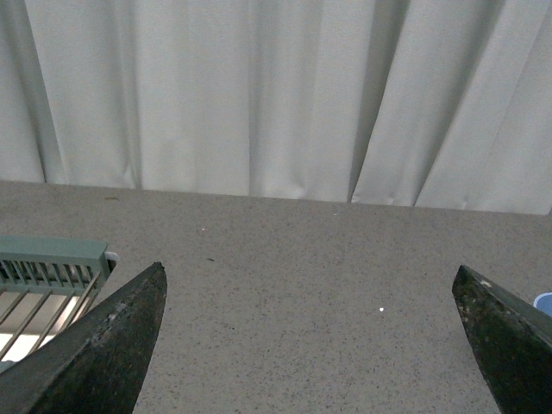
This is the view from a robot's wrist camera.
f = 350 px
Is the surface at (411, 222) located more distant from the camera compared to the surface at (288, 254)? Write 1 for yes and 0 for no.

1

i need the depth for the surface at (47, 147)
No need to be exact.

63 centimeters

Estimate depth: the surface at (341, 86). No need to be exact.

54 centimeters

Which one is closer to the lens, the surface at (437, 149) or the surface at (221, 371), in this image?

the surface at (221, 371)

